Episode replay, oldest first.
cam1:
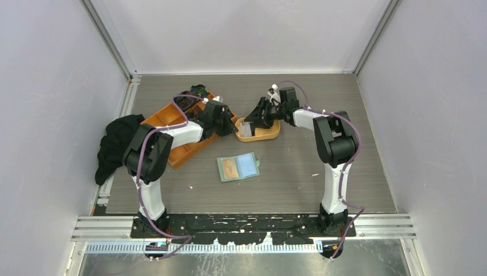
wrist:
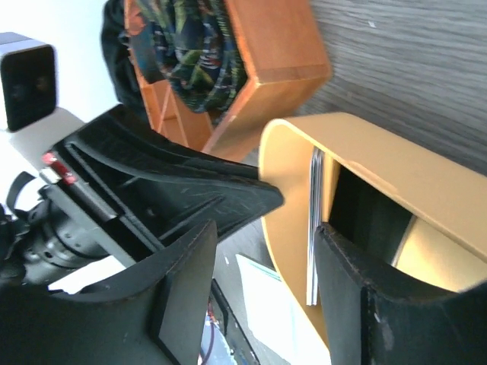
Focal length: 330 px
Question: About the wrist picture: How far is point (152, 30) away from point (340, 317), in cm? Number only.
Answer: 19.9

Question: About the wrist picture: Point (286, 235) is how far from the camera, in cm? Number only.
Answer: 20.2

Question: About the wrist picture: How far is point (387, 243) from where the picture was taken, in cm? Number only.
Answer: 15.1

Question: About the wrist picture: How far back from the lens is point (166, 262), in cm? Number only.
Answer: 9.5

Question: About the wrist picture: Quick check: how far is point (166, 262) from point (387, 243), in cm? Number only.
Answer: 10.6

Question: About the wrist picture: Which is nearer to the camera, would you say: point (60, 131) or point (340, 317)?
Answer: point (340, 317)

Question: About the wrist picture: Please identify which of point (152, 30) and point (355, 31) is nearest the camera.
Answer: point (355, 31)

